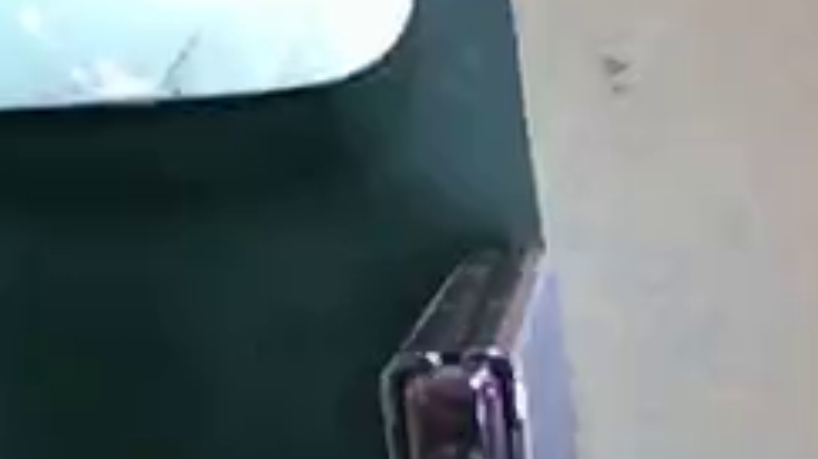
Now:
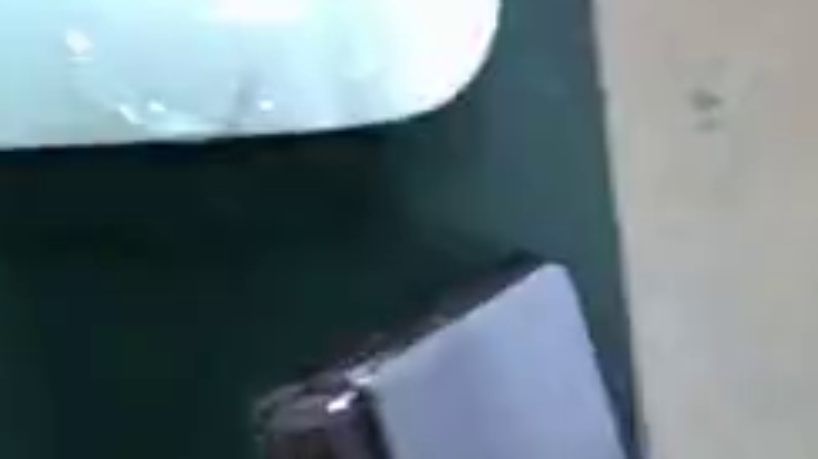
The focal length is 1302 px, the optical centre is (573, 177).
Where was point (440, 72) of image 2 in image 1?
[367, 41]
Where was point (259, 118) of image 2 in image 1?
[203, 82]
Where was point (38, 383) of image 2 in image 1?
[1, 330]
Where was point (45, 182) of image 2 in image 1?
[5, 146]
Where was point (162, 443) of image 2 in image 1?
[116, 385]
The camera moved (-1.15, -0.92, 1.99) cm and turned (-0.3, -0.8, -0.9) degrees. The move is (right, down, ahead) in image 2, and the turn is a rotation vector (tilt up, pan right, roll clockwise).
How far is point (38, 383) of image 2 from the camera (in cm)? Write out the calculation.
Same point in image 1: (1, 330)
Lens distortion: small
Without the rotation = (1, 330) rotated by (0.3, 0.8, 0.9) degrees = (21, 313)
Parallax in y = 313 - 383 = -70 px
Pixels from centre = 313 - 177 = 136 px
Depth = (focal length * move down - pixels from centre * move ahead) / parallax = (1302 * (-0.92) - 136 * 1.99) / (-70) = (-1197.84 - 270.64) / (-70) = -1468.48 / (-70) = 21.0 cm
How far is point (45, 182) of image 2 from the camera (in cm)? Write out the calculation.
Same point in image 1: (5, 146)
Lens distortion: small
Without the rotation = (5, 146) rotated by (0.3, 0.8, 0.9) degrees = (27, 131)
Parallax in y = 131 - 182 = -51 px
Pixels from centre = 131 - 177 = -46 px
Depth = (focal length * move down - pixels from centre * move ahead) / parallax = (1302 * (-0.92) - (-46) * 1.99) / (-51) = (-1197.84 - (-91.54)) / (-51) = -1106.3 / (-51) = 21.7 cm
